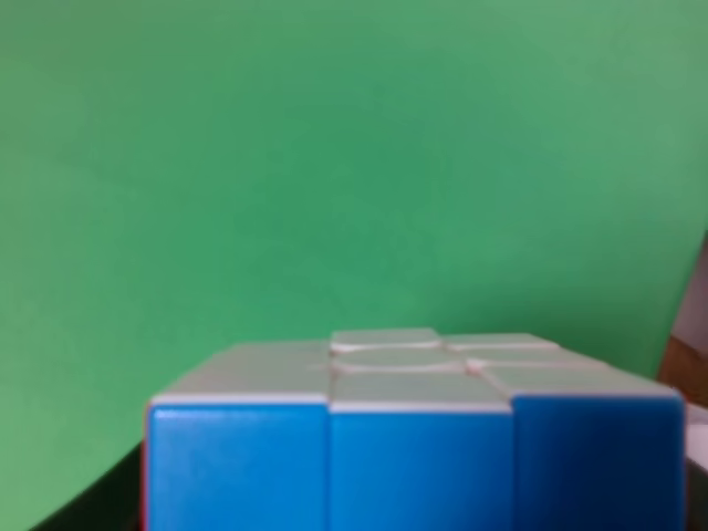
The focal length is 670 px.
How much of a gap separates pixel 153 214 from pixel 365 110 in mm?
131

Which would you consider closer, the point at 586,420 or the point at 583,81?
the point at 586,420

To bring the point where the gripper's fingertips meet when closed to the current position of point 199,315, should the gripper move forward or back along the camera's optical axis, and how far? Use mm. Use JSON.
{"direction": "forward", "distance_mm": 202}

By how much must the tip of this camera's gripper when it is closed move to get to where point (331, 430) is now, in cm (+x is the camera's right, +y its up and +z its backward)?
(-0.7, 1.2, 5.0)

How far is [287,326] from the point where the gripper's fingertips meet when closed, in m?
0.21

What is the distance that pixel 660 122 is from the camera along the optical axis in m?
0.40

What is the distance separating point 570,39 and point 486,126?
8.6cm

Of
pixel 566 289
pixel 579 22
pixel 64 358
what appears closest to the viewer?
pixel 64 358

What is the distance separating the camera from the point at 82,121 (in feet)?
1.18

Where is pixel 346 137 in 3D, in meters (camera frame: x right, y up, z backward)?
(-0.008, 0.074, -0.375)

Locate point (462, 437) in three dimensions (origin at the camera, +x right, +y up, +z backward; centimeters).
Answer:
(1.1, -1.8, -7.3)

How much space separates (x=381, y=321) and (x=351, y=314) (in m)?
0.01

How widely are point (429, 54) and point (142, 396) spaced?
0.25 meters

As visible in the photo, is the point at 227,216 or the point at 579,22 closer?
the point at 227,216

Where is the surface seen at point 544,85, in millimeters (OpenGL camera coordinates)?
(109, 108, -398)

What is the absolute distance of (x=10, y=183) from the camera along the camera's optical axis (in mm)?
340

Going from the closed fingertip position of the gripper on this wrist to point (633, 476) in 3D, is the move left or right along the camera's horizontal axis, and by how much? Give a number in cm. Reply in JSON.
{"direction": "right", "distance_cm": 2.7}

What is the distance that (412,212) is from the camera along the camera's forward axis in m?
0.36

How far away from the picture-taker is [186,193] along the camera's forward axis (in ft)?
1.15

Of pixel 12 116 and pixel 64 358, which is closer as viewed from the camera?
pixel 64 358

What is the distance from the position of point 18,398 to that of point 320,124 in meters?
0.20

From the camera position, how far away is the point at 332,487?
73mm

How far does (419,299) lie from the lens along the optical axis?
343 millimetres

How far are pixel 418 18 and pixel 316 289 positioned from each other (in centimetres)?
18.8

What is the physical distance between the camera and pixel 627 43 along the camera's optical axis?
0.42 meters

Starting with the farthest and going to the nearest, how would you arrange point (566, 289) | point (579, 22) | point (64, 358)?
point (579, 22) > point (566, 289) > point (64, 358)

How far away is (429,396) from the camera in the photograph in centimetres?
7.8
